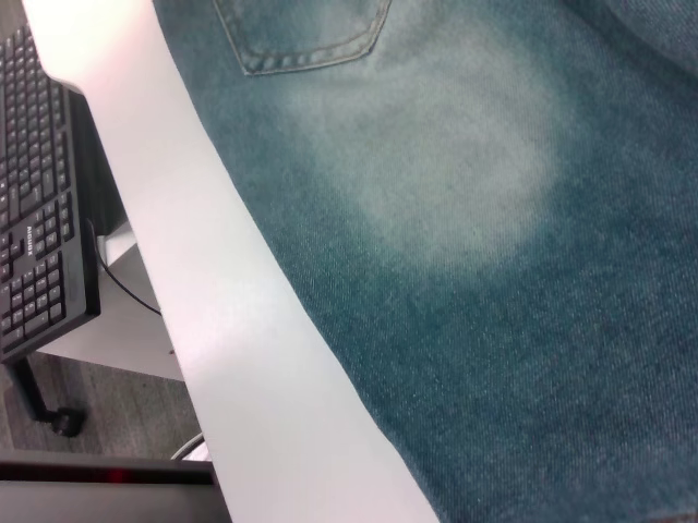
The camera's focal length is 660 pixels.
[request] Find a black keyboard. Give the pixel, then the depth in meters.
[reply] x=43, y=196, 0.636 m
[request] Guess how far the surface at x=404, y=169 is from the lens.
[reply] around 0.253 m
